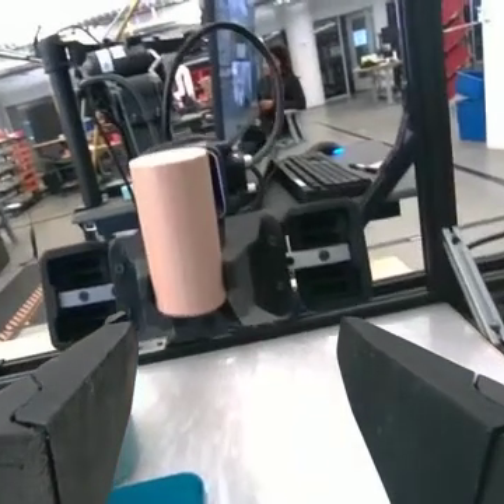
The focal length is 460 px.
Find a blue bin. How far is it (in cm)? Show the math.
Pixel: (469, 109)
Edge pixels: (471, 100), (471, 140)
Apparent size = 140 - 100 = 40 px
True size ≈ 37.0 cm
Distance from the camera = focal length × true size / apparent size = 460 × 37.0 / 40 = 425.5 cm
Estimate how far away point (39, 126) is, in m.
5.336
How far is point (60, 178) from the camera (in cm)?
568.6
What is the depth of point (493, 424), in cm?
5.9
